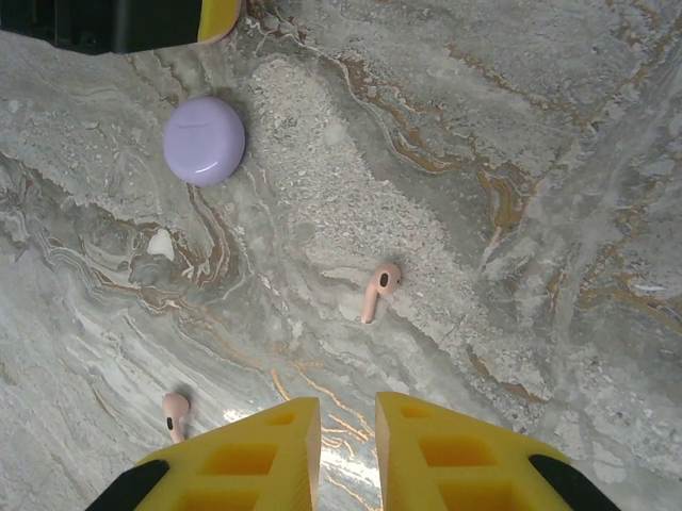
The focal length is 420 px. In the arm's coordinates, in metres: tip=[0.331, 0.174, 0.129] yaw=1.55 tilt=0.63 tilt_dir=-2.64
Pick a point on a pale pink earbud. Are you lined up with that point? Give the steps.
Pale pink earbud: pixel (385, 281)
Spot straight below the gripper: (427, 350)
Offset right in the image ~ -0.017 m
Offset up in the image ~ 0.034 m
Image right, in the arm's axes = (cos(yaw), sin(yaw)) = (cos(1.55), sin(1.55)) = (0.021, 1.000)
Image up, in the arm's axes = (-sin(yaw), cos(yaw)) = (-1.000, 0.021)
Move = offset right * image right + offset up * image up = -0.017 * (0.021, 1.000) + 0.034 * (-1.000, 0.021) = (-0.034, -0.016) m
Target = tip + move = (0.331, 0.174) + (-0.034, -0.016) = (0.297, 0.158) m
Distance to move = sqrt((-0.034)**2 + (-0.016)**2) = 0.038 m
Lined up (within 0.02 m)? 0.038 >= 0.02, so no
